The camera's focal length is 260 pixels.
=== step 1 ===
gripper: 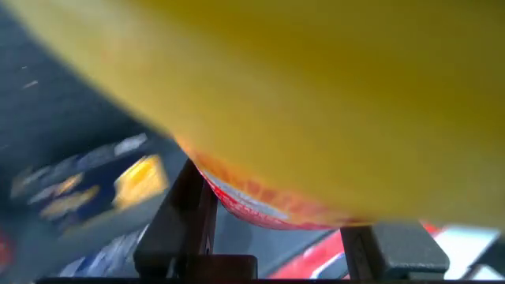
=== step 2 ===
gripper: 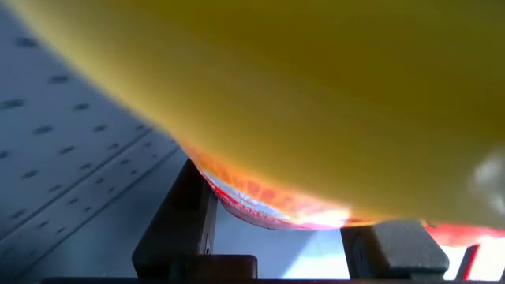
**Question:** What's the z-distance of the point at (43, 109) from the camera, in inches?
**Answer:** 5.9 inches

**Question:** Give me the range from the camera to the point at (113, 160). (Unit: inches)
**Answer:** 8.6 inches

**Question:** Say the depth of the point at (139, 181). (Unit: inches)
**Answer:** 10.1 inches

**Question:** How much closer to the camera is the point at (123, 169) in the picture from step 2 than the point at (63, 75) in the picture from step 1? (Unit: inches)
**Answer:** 4.5 inches

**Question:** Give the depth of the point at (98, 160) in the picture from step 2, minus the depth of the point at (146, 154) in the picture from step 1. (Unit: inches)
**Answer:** -6.8 inches

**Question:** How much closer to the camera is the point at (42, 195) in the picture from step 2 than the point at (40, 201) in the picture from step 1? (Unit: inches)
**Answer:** 5.3 inches

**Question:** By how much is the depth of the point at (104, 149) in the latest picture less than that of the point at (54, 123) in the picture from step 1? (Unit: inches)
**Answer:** 6.8 inches

